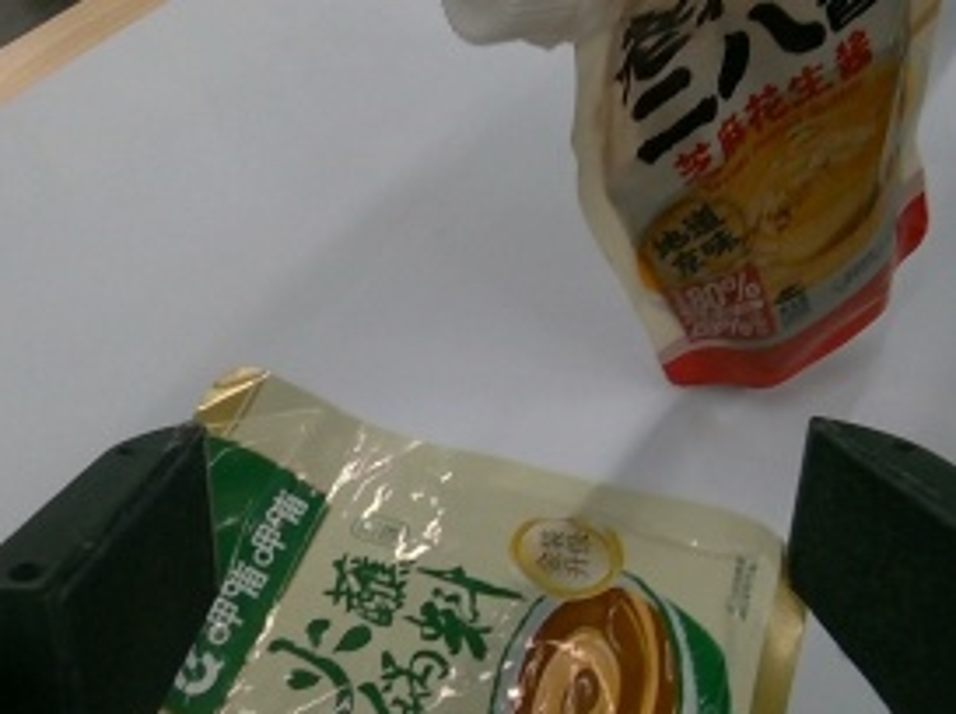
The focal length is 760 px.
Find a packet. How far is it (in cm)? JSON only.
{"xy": [492, 656], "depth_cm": 18.3}
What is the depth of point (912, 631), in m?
0.076
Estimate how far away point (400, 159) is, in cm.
31.9
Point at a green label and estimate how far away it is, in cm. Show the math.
Pixel: (267, 502)
Edge pixels: (232, 684), (269, 459)
Apparent size = √((269 − 232)² + (684 − 459)²) = 228 px
Physical size ≈ 6.3 cm
Depth = focal length × physical size ÷ apparent size = 760 × 6.3 ÷ 228 = 21.0 cm
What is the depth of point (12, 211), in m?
0.318
